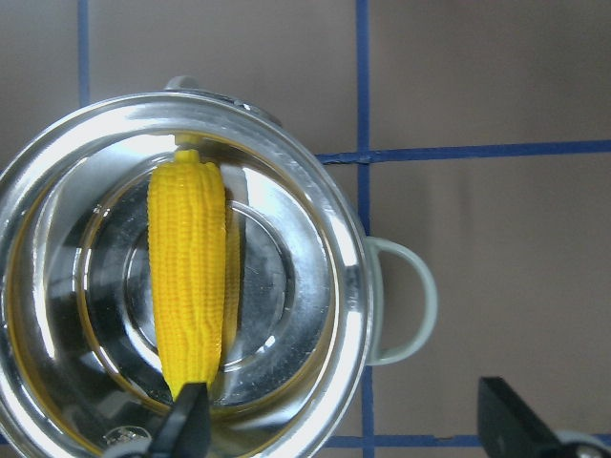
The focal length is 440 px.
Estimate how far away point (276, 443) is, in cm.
25.1
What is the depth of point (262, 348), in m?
0.335
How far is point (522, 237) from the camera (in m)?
0.360
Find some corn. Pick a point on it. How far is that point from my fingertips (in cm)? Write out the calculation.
Where the fingertips would meet: at (340, 390), depth ≈ 16.0 cm
Corn: at (187, 253), depth ≈ 29.0 cm
Ahead = object depth − fingertip depth = 29.0 − 16.0 = 13.0 cm
Right of the fingertips ≈ -9.0 cm
Down from the fingertips ≈ -4.3 cm
Total distance = √(ahead² + right² + down²) = √(13.0² + (-9.0)² + (-4.3)²) = 16.4 cm
